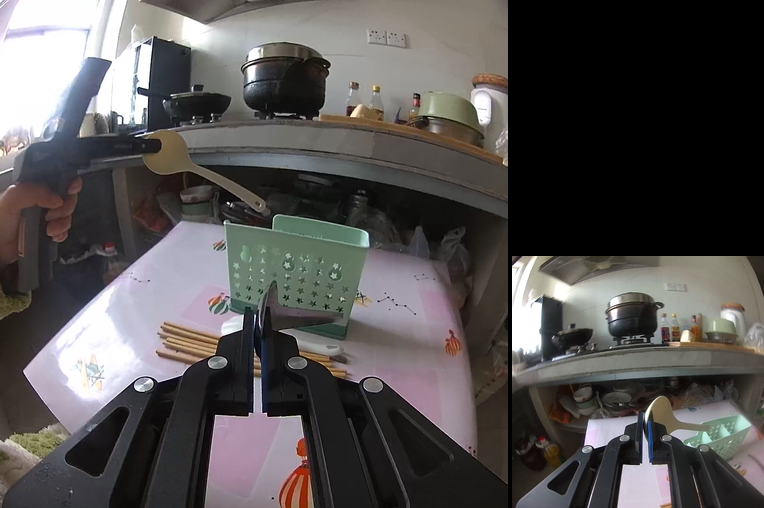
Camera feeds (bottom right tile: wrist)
Query: Let me know the depth of the oil bottle seen at 550,452. Report lengths in cm. Number only.
Result: 54.3
Query: Let me know the depth of the cream plastic spoon seen at 663,413. Report lengths in cm. Number only.
Result: 13.4
Query: Let me know the depth of the surface at 621,360. Report lengths in cm. Number only.
Result: 41.0
Query: Let me know the depth of the surface at 550,350. Report lengths in cm. Number only.
Result: 71.3
Query: Let me know the depth of the surface at 674,424. Report lengths in cm. Number only.
Result: 14.2
Query: Let me know the depth of the surface at 596,344. Report lengths in cm. Number only.
Result: 53.2
Query: Please tell me the depth of the surface at 652,300 as seen from the camera. Report lengths in cm. Number only.
Result: 48.6
